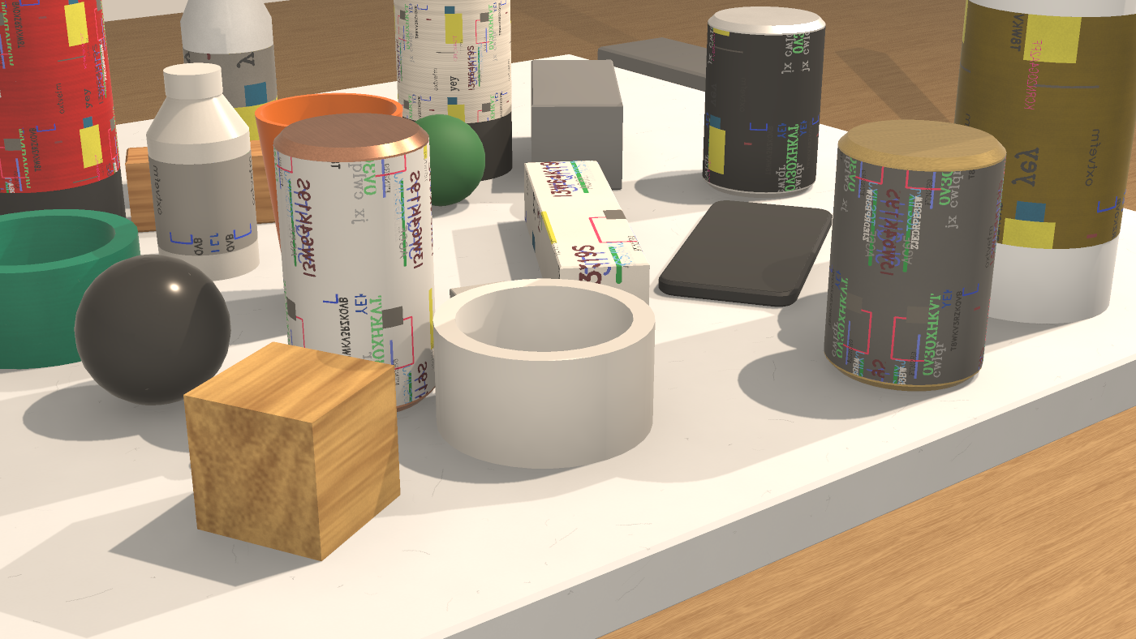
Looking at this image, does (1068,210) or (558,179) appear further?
(558,179)

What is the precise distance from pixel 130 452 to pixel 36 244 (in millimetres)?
196

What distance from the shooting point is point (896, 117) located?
3.89 m

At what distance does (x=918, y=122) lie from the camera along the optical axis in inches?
27.65

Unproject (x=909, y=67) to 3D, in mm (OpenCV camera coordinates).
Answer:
(1005, -742, 4444)

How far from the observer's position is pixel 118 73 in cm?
436.8

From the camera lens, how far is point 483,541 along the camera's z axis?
1.846 feet

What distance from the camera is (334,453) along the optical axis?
545 mm

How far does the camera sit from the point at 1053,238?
2.452ft

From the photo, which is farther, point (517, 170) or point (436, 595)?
point (517, 170)

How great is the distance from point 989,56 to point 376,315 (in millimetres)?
327

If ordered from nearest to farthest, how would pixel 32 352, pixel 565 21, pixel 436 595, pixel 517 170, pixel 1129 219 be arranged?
pixel 436 595 < pixel 32 352 < pixel 1129 219 < pixel 517 170 < pixel 565 21

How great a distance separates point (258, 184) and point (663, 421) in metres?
0.36

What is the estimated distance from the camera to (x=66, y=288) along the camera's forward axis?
704mm

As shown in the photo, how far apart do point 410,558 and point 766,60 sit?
0.48 metres

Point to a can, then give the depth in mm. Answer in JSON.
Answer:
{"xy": [763, 100], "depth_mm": 936}

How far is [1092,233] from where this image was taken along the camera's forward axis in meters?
0.75

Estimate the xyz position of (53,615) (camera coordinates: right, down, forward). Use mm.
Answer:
(-176, 101, 516)
